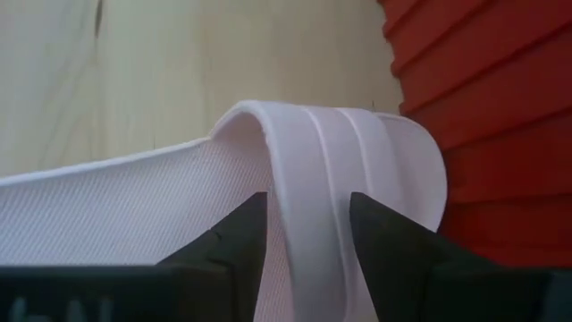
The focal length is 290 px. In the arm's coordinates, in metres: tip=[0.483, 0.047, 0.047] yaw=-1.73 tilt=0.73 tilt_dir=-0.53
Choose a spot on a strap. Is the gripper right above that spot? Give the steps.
Strap: pixel (313, 180)
Going straight down, the gripper lands at: (313, 209)
Error right in the picture ≈ -0.004 m
Error up in the picture ≈ 0.010 m
Picture right, in the arm's axes = (cos(yaw), sin(yaw)) = (cos(-1.73), sin(-1.73)) = (-0.159, -0.987)
Picture up, in the arm's axes = (-sin(yaw), cos(yaw)) = (0.987, -0.159)
Move = error right * picture right + error up * picture up = -0.004 * (-0.159, -0.987) + 0.010 * (0.987, -0.159) = (0.011, 0.002) m
Target = tip + move = (0.483, 0.047) + (0.011, 0.002) = (0.494, 0.049) m
Length of the move = sqrt(0.011^2 + 0.002^2) = 0.011 m
Lined up (within 0.02 m)? 0.011 < 0.02, so yes
